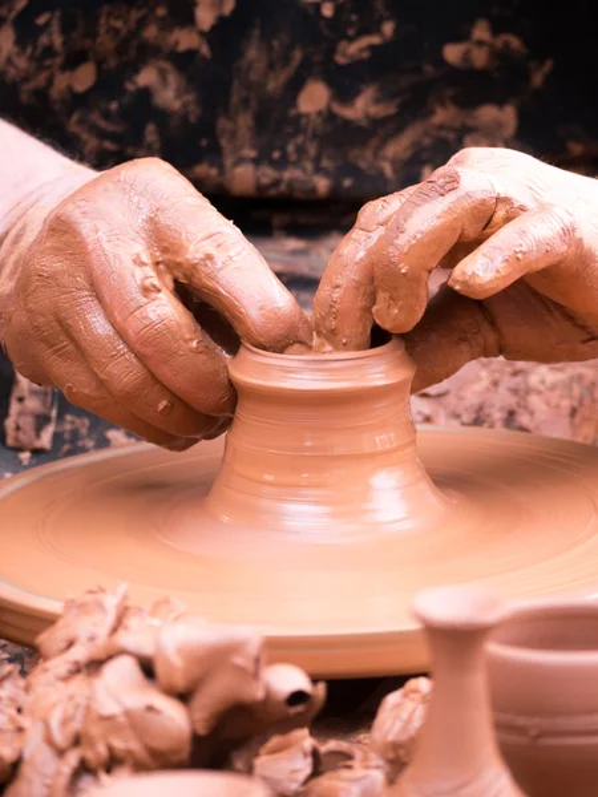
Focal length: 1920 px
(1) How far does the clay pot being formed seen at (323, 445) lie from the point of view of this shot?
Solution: 825 millimeters
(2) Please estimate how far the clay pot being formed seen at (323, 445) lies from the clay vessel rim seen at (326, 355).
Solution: 39 millimeters
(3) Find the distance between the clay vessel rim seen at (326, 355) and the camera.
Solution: 819 millimeters
